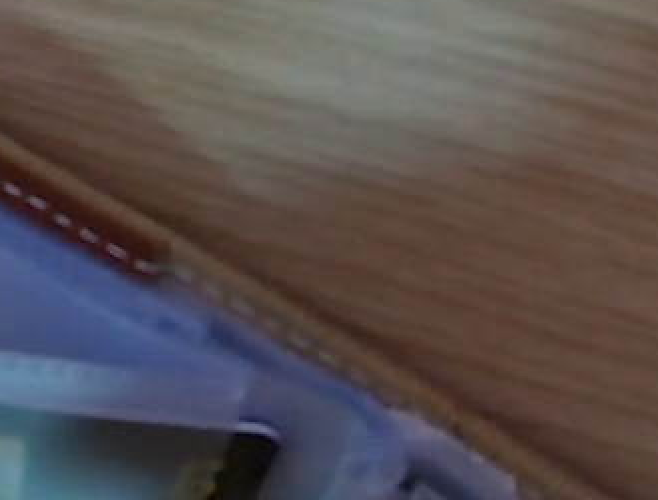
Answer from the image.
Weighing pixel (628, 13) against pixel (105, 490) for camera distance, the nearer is pixel (628, 13).
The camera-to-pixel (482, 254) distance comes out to 2.5 inches.
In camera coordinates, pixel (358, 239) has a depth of 2.7 inches.
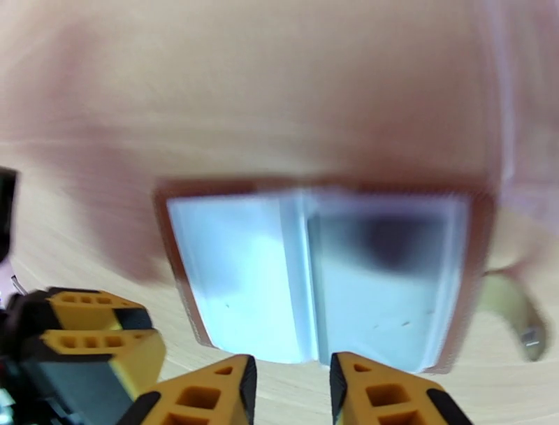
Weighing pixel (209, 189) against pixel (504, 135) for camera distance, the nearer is pixel (504, 135).
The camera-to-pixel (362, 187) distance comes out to 4.4 inches.
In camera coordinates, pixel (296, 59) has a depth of 3.9 inches.
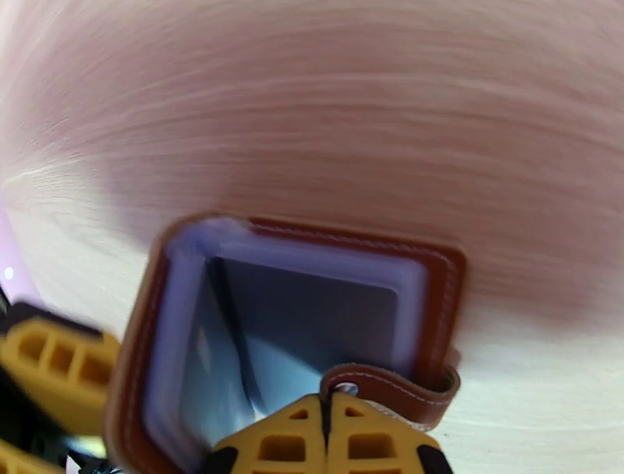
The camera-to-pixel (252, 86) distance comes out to 2.8 inches.
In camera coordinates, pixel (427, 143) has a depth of 2.4 inches.
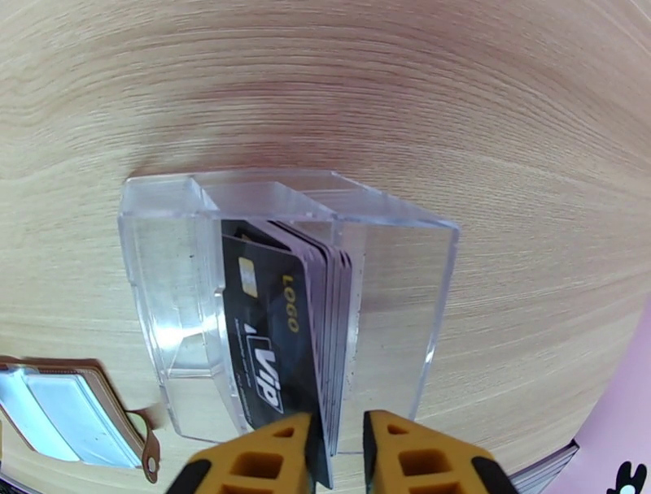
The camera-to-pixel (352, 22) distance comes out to 4.6 inches.
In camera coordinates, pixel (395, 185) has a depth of 5.9 inches.
